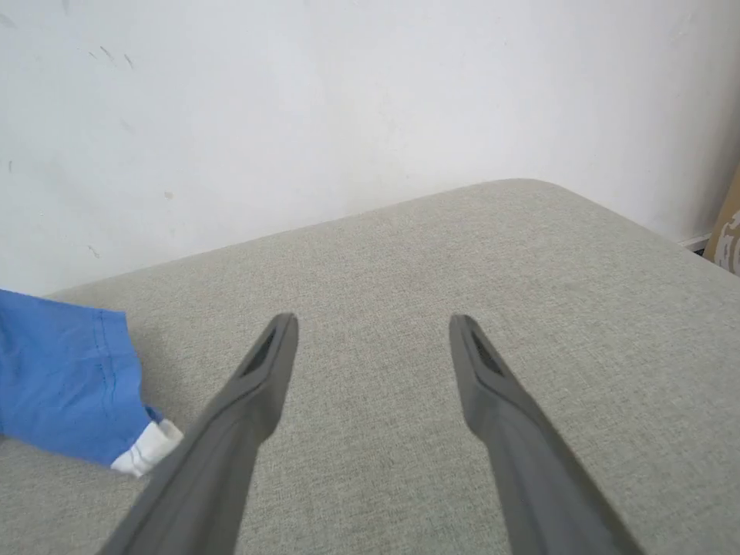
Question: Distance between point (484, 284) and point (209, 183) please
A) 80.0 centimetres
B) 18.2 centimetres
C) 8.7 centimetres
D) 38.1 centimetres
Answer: D) 38.1 centimetres

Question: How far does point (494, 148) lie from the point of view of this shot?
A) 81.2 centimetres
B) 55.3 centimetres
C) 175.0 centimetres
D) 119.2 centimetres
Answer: B) 55.3 centimetres

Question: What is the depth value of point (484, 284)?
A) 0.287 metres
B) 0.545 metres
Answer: A) 0.287 metres

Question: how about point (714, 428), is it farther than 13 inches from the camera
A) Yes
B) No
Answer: B) No

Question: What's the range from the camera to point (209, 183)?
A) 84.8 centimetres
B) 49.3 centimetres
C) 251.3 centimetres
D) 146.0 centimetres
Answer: B) 49.3 centimetres

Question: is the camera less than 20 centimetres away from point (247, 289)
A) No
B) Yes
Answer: A) No

